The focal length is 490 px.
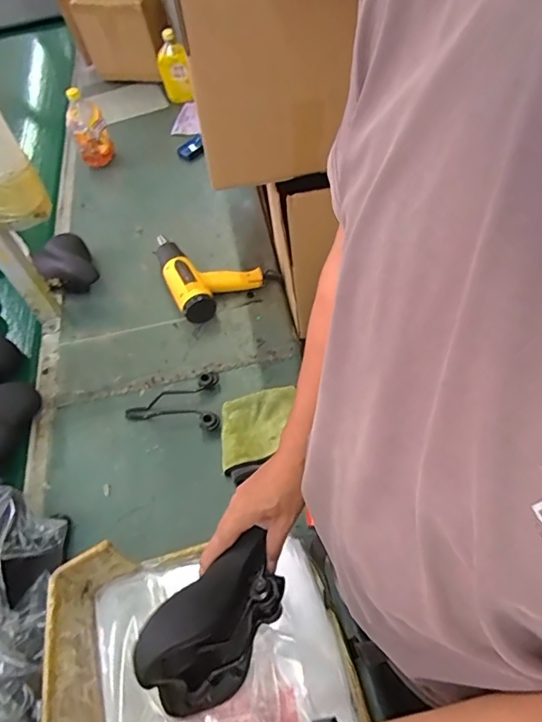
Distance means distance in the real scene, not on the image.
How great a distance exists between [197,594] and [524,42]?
1.832 ft

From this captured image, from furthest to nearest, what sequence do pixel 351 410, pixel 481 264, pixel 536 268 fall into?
pixel 351 410 > pixel 481 264 > pixel 536 268

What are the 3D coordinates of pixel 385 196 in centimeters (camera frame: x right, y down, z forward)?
(6.1, -8.8, 25.7)

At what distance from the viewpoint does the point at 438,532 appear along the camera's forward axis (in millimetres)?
272

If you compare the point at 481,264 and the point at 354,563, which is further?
the point at 354,563

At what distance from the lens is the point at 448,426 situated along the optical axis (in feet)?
0.766

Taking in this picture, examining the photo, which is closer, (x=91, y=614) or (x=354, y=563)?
(x=354, y=563)

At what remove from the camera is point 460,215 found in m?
0.208

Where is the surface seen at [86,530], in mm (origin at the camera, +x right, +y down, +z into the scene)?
(-308, 284, 845)

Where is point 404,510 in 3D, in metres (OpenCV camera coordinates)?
(0.081, 0.091, 0.300)

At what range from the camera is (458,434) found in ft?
0.747

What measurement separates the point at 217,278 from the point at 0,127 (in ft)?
1.520

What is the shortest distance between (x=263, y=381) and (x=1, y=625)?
1.774 ft

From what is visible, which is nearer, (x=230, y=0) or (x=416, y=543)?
(x=416, y=543)

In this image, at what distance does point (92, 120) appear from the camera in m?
1.346

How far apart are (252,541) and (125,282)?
74.2 cm

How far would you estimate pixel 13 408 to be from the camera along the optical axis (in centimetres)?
96.8

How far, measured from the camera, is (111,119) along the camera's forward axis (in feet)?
4.982

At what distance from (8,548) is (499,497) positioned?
0.769 metres

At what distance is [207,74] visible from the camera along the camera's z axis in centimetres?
59.0

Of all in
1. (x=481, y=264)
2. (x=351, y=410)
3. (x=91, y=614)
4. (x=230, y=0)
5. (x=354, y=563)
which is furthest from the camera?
(x=91, y=614)

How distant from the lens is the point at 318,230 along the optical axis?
0.778 m

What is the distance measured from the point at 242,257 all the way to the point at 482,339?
3.296 ft
